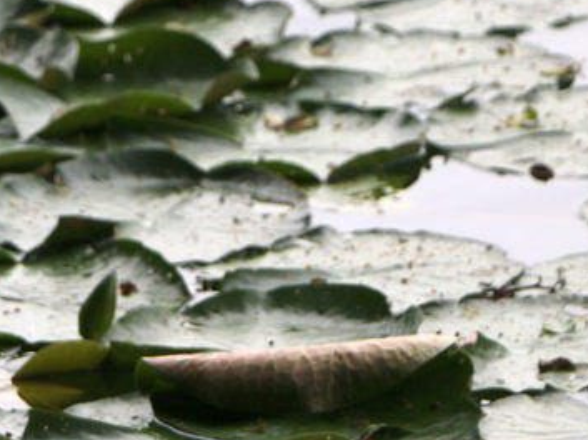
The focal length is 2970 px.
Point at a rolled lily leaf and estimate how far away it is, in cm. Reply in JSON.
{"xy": [298, 372], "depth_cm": 212.0}
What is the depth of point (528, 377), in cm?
215.8
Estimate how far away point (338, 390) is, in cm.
212.6
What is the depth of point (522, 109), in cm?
268.6
